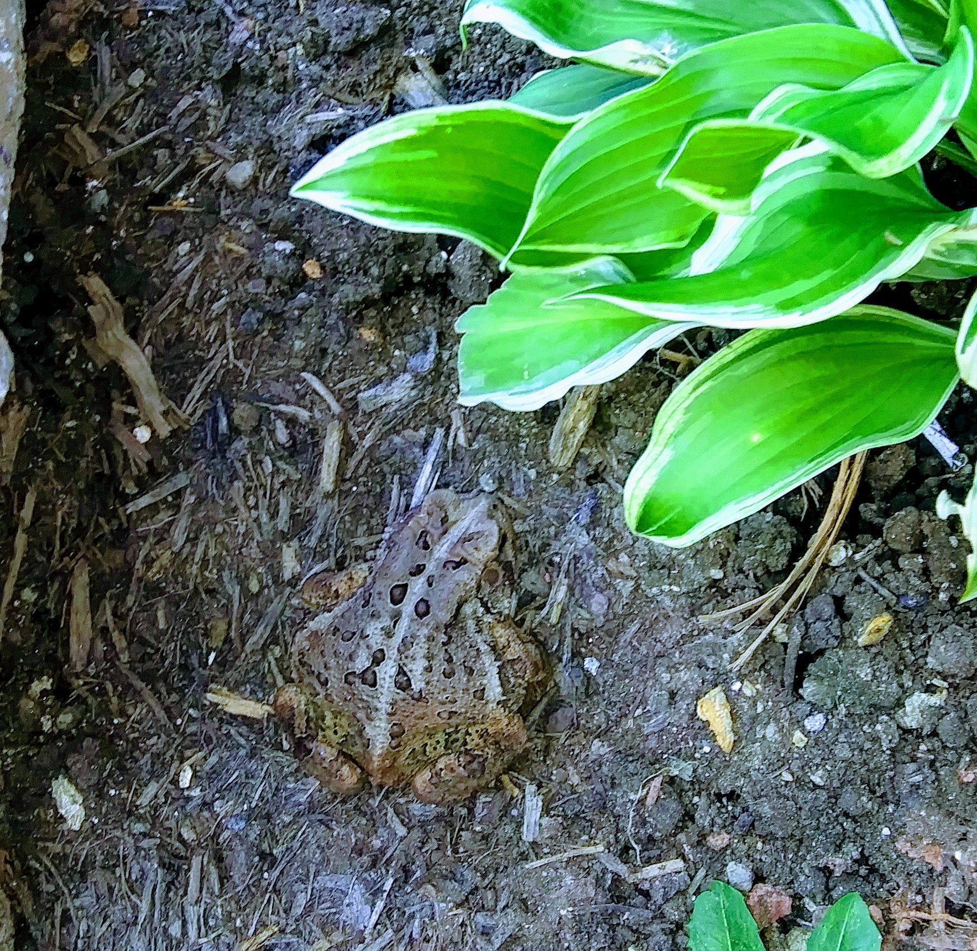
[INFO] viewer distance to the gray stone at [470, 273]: 13.3 inches.
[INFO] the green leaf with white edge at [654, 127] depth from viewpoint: 10.4 inches.
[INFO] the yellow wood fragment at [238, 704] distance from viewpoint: 14.2 inches.
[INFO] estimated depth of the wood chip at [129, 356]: 14.0 inches.
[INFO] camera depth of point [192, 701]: 14.2 inches.
